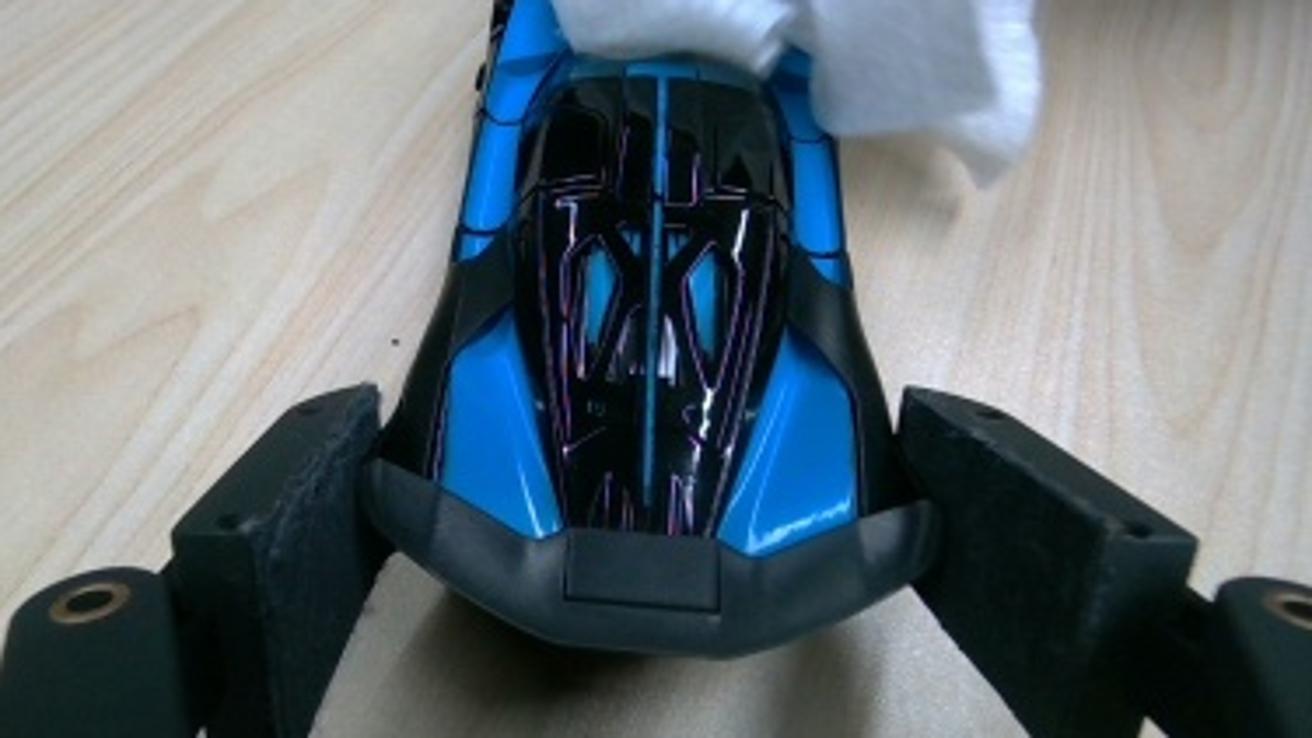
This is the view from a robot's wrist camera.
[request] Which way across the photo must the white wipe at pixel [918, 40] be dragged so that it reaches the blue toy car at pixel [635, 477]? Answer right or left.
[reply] left
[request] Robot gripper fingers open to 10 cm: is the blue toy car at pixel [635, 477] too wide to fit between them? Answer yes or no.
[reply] no
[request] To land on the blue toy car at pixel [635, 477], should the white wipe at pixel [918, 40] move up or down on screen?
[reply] down
